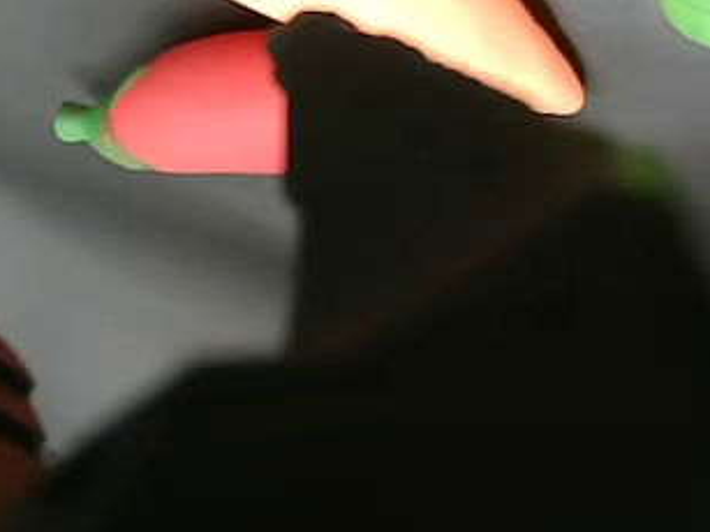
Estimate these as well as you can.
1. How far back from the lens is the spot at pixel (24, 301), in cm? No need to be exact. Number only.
42
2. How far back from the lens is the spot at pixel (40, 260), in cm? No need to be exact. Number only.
39
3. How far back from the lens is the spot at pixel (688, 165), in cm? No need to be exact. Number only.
26
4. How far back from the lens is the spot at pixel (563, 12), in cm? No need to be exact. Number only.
23
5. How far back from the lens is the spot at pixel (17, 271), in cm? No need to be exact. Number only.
40
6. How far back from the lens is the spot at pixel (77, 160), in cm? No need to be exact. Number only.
34
